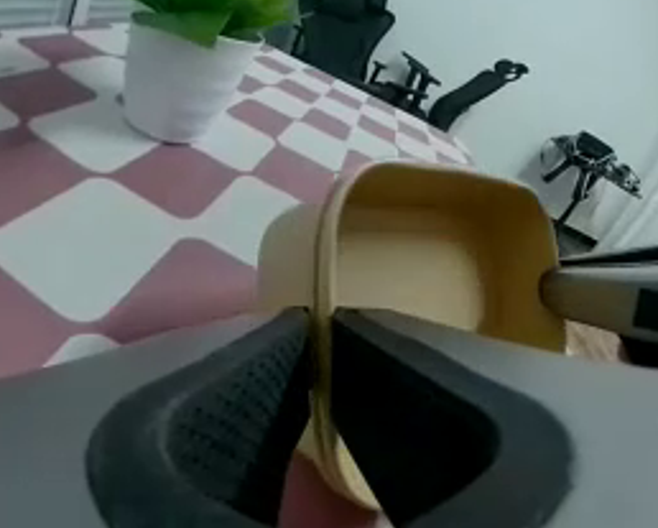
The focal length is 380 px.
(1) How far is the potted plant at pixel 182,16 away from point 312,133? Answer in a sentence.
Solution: The distance separating the potted plant at pixel 182,16 and point 312,133 is roughly 25.6 cm.
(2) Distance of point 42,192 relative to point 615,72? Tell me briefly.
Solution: Straight-line distance, point 615,72 to point 42,192: 350.4 cm.
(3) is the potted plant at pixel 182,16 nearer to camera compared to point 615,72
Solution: Yes.
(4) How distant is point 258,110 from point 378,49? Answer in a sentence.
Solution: Measured in 3D, the distance from point 378,49 to point 258,110 is 249.8 cm.
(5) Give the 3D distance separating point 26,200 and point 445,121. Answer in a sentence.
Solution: In the real scene, point 26,200 and point 445,121 are separated by 268.2 cm, point to point.
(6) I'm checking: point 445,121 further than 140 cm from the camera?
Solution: Yes.
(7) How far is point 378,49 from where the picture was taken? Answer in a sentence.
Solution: In camera coordinates, point 378,49 has a depth of 245.1 cm.
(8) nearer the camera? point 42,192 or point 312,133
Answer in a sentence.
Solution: Checking point 42,192 against point 312,133, the one with less depth is point 42,192.
